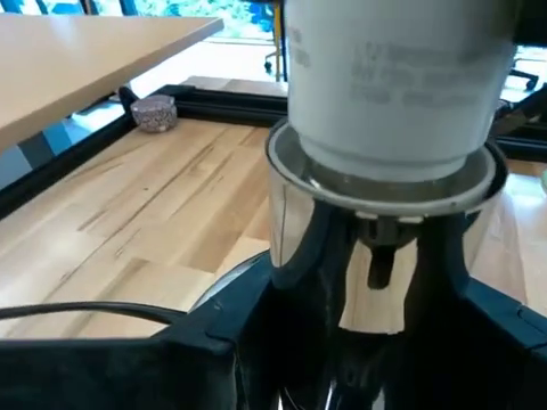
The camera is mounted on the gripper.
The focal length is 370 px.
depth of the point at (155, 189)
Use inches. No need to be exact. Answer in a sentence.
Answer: The point at (155, 189) has a depth from the camera of 19 in.
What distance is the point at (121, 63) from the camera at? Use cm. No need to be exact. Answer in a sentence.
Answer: The estimated depth of the point at (121, 63) from the camera is 66 cm.
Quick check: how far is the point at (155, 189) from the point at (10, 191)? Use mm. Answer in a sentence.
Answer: The distance from the point at (155, 189) to the point at (10, 191) is 165 mm.
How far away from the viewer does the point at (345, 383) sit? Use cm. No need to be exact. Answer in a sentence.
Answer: Looking through the camera, the point at (345, 383) is about 8 cm away.
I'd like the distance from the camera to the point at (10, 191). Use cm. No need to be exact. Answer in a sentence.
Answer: The estimated depth of the point at (10, 191) from the camera is 46 cm.
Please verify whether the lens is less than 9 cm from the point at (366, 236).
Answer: Yes.
